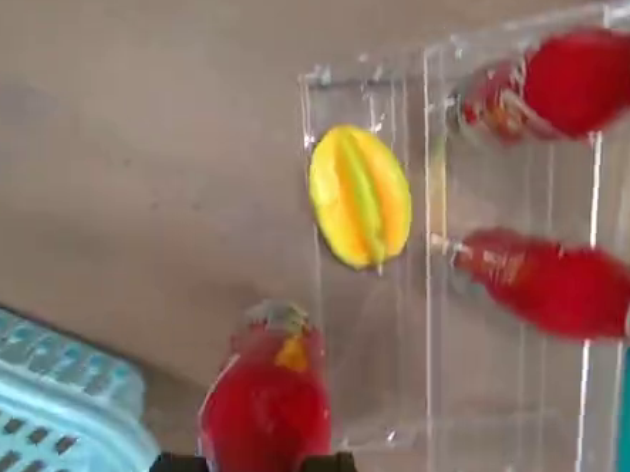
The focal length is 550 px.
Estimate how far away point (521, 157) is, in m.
0.455
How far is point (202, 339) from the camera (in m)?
0.461
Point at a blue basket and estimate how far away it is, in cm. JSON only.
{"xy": [56, 457], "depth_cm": 46.7}
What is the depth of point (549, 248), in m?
0.291
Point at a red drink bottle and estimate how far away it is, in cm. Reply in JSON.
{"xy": [588, 74], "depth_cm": 23.2}
